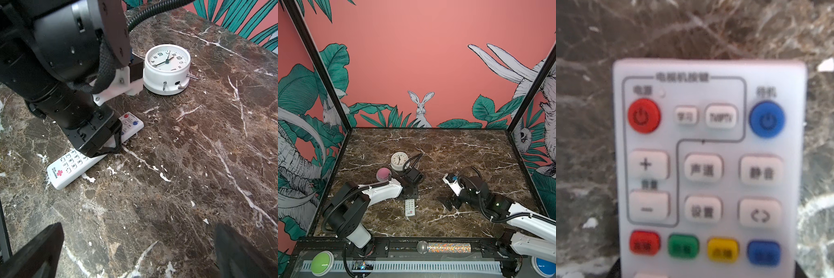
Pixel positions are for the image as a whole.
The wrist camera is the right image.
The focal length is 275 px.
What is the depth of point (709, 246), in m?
0.073
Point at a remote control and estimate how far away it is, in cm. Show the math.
Position in the image: (708, 174)
Edges: (618, 213), (796, 213)
Size in pixels = 796 - 618 = 178 px
Physical size ~ 4.7 cm
Depth = focal length * physical size / size in pixels = 275 * 4.7 / 178 = 7.3 cm
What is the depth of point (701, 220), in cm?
7.2
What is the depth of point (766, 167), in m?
0.069
